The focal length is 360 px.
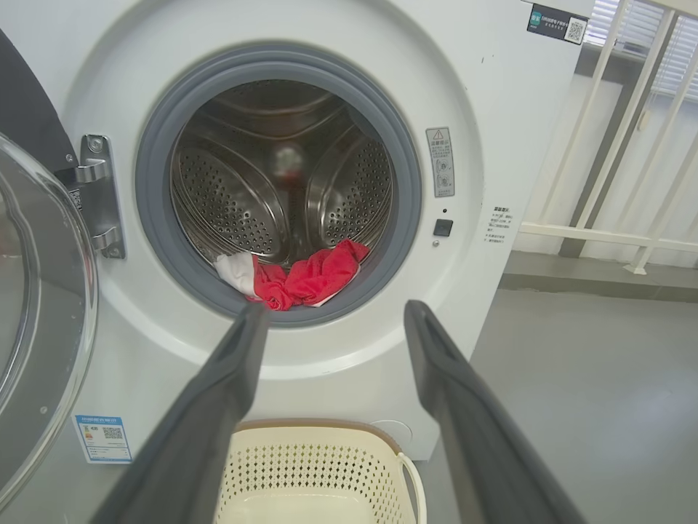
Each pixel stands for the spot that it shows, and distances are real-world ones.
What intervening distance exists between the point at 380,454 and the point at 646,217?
177.9 centimetres

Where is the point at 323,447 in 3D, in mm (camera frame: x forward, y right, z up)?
(567, -41, -308)

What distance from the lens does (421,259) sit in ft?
1.603

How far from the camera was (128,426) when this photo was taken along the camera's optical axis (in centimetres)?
51.6

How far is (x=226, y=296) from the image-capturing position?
0.476 metres

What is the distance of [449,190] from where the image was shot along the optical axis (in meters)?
0.452

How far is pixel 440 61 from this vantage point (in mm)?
379

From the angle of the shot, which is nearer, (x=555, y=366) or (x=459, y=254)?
(x=459, y=254)

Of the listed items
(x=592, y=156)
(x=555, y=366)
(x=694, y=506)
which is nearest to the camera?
(x=694, y=506)

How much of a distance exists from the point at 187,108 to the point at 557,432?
0.965 meters

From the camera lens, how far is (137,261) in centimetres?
43.2

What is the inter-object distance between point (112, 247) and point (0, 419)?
21.1 cm

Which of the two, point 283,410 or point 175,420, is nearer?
point 175,420

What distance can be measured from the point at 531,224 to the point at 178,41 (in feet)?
5.059

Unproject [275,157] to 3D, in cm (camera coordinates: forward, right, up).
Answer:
(75.9, -15.6, 22.1)

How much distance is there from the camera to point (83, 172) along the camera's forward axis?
0.348 m

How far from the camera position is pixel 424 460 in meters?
0.682

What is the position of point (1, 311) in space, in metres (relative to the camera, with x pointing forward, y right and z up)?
(0.271, -0.290, -0.040)

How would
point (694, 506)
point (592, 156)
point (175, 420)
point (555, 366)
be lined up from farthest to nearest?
point (592, 156) → point (555, 366) → point (694, 506) → point (175, 420)

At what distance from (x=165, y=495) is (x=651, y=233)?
7.032 feet

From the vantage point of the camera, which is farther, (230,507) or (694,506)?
(694,506)

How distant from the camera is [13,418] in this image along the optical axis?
27.0 cm

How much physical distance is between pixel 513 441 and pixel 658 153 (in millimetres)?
1942
